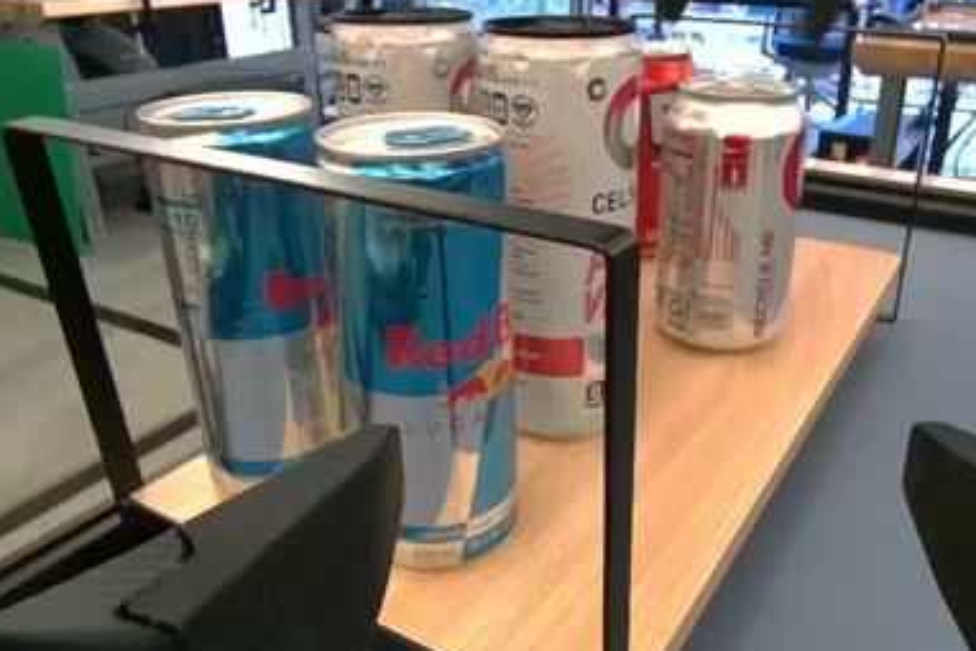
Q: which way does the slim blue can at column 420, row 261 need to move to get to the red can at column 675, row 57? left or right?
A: Right
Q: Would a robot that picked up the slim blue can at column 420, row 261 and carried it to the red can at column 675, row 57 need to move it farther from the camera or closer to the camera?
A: Farther
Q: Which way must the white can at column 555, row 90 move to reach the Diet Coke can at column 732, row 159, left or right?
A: Right
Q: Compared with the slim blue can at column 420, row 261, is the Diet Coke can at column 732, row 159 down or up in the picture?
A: Up
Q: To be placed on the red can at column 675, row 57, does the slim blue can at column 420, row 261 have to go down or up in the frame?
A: Up
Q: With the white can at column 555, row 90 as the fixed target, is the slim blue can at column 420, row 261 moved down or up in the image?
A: Up
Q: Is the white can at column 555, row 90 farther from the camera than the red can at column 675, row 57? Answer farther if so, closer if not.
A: Closer
